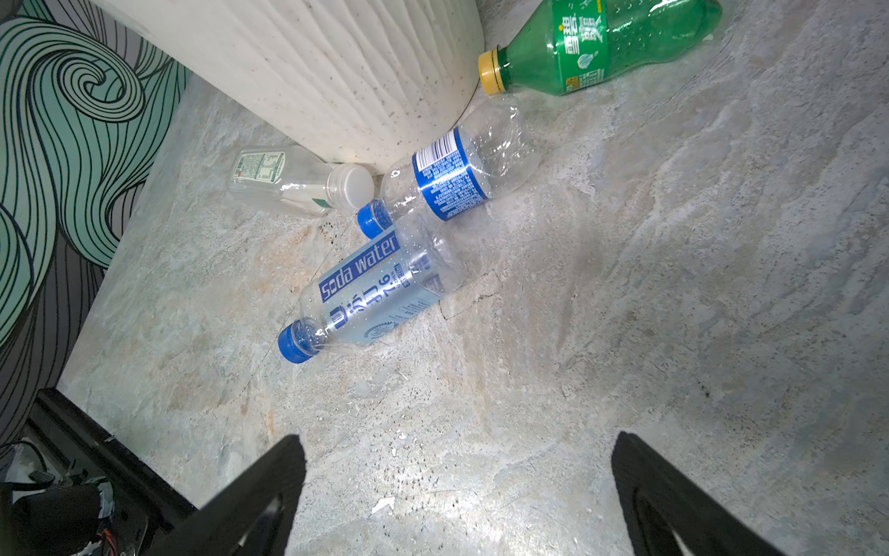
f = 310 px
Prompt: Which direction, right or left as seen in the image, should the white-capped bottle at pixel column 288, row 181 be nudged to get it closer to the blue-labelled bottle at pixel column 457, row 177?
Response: right

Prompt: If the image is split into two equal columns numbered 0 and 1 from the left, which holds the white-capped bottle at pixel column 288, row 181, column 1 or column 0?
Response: column 0

